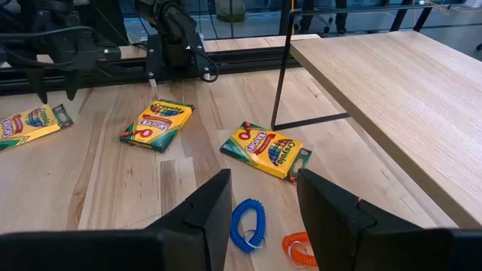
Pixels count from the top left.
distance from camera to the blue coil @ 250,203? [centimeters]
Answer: It's roughly 28.7cm from the lens.
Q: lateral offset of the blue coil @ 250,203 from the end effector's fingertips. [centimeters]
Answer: Probably 0.9cm to the left.
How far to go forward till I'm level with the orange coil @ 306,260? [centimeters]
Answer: About 8.7cm, forward only.
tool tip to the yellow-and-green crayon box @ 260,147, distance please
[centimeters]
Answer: Around 23.9cm, I'd say.
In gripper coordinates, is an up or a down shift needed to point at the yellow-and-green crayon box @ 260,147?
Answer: Shift down.
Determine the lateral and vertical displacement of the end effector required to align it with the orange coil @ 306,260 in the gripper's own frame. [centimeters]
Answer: Roughly 4.7cm to the right and 14.4cm down.
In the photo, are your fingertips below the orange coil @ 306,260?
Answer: No.
